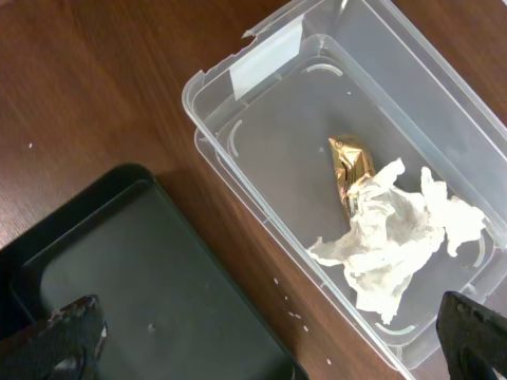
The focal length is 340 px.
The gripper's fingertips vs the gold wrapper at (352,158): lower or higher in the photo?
lower
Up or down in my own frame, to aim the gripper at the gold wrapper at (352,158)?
down
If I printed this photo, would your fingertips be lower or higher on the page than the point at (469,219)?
lower
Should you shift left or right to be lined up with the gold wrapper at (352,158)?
right
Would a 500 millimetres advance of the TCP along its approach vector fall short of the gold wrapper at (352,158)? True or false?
false
